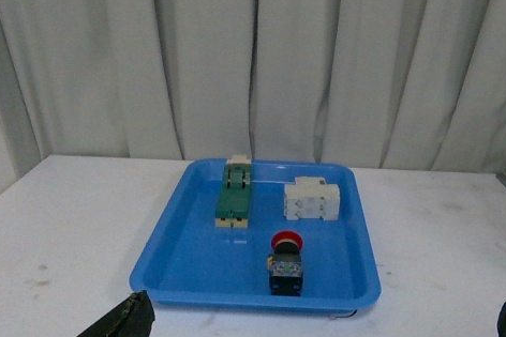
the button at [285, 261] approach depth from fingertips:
29.7 centimetres
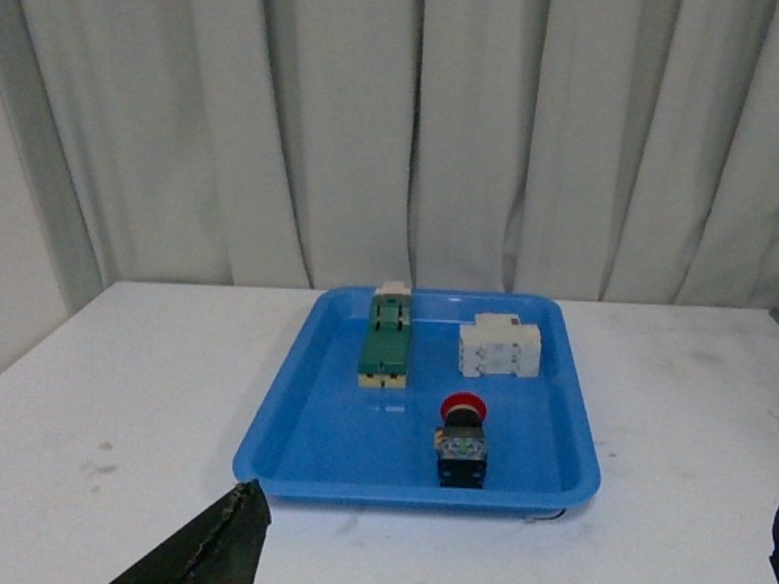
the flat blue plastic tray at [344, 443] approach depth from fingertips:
32.9 centimetres
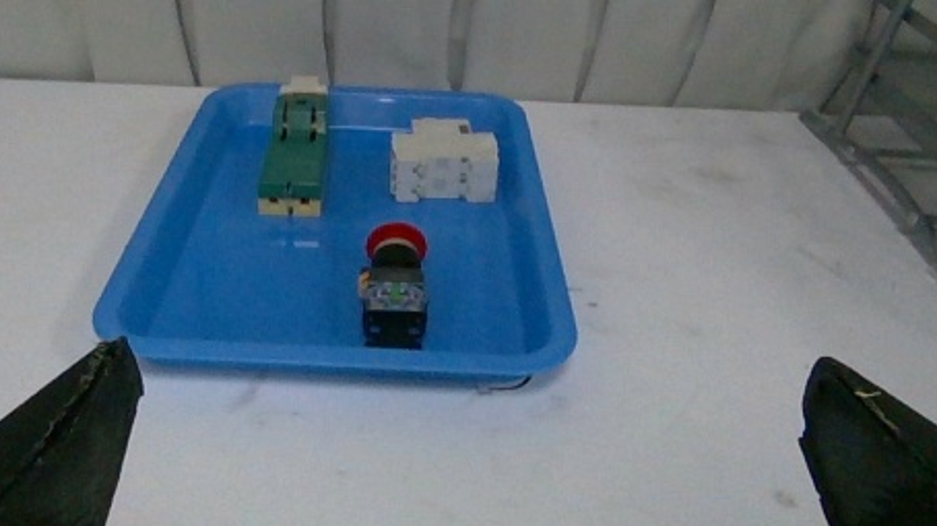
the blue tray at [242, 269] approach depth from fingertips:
34.9 centimetres
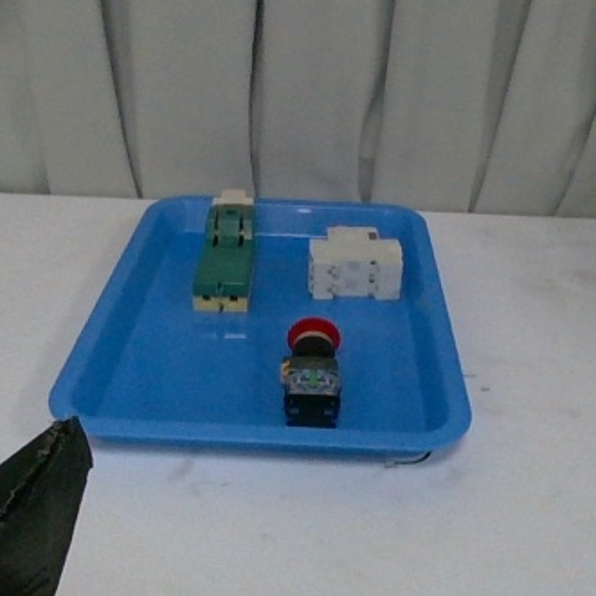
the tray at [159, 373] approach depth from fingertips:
33.0 centimetres
